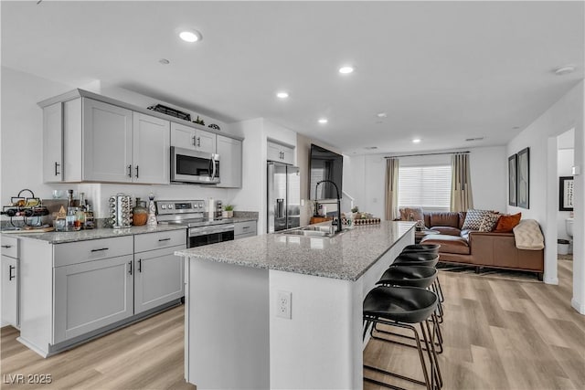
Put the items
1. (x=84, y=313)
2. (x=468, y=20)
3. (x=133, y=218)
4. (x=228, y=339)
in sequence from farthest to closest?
1. (x=133, y=218)
2. (x=84, y=313)
3. (x=468, y=20)
4. (x=228, y=339)

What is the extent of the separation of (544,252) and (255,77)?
457 centimetres

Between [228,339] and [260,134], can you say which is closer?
[228,339]

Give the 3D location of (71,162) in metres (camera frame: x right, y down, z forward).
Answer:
(-2.02, -0.30, 2.80)

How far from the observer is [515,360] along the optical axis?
2229 mm

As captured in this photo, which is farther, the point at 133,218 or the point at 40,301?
the point at 133,218

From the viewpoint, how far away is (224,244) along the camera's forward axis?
2.07 meters

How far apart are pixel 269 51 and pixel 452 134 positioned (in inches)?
181

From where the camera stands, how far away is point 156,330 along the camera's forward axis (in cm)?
271

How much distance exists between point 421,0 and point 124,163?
2897 mm

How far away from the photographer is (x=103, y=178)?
2.90m

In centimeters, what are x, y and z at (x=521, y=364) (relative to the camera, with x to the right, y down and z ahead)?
(162, 120, 217)

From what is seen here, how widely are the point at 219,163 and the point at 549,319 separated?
410cm

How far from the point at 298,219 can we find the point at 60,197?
341 cm

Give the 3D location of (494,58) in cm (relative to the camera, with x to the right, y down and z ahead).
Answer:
(172, -116, 261)

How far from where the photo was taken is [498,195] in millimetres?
7215

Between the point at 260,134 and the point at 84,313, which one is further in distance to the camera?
the point at 260,134

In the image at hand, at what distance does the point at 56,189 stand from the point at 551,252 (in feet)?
20.0

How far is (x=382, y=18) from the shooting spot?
6.64ft

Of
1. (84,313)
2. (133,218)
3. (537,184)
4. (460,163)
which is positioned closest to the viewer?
(84,313)

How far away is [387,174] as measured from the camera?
8328 mm

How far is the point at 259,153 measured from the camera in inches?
181

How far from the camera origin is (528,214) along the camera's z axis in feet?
16.6
